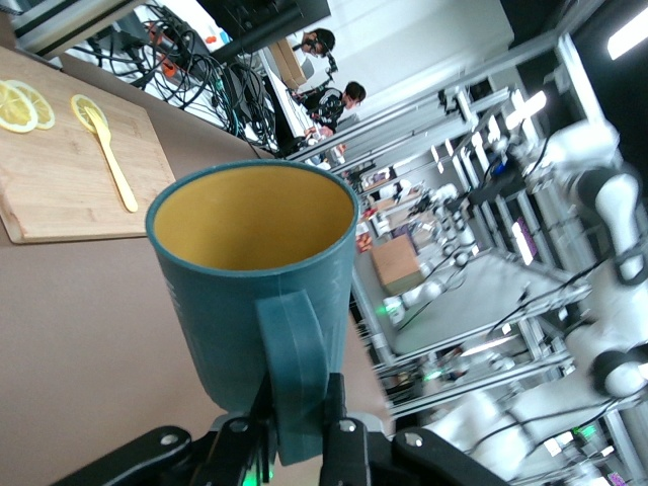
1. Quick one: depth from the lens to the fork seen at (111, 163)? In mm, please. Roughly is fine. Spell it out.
Five hundred fifty-two millimetres
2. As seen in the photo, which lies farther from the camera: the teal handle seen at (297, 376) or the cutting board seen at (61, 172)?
The cutting board
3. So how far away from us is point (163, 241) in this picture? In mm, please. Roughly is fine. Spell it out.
One hundred forty-six millimetres
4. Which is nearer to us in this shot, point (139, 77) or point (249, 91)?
Point (139, 77)
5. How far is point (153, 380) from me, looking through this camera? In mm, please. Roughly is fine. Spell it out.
Four hundred ninety-two millimetres
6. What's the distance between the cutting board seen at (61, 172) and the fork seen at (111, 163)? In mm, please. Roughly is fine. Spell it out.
Ninety-five millimetres
